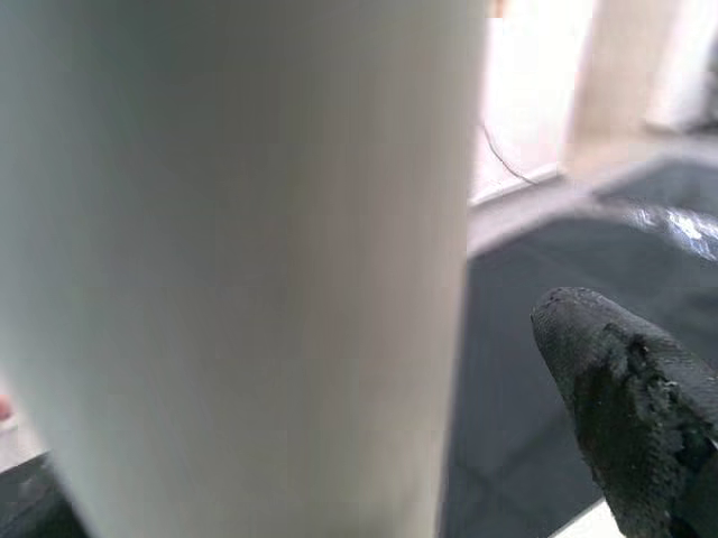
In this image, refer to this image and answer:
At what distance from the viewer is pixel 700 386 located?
58 millimetres

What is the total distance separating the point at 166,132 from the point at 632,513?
0.082 m

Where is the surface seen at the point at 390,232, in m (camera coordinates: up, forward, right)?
(0.004, 0.053, 0.004)

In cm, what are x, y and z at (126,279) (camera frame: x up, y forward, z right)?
(-0.1, 4.0, -2.1)

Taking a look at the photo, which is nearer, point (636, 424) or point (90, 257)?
point (90, 257)

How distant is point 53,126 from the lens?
0.116ft

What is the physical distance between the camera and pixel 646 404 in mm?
64

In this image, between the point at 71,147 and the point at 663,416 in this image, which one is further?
the point at 663,416

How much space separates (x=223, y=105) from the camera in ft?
0.120

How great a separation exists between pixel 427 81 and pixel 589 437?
0.062 metres

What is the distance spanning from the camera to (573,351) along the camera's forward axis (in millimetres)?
78

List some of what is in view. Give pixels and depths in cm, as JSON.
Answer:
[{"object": "leg", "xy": [247, 258], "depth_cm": 4.3}]

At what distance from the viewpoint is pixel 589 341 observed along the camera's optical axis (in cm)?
7.4

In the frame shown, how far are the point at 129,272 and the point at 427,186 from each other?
0.034 m

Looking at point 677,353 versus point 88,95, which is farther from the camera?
point 677,353

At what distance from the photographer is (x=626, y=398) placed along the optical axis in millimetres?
67

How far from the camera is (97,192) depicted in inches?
1.46
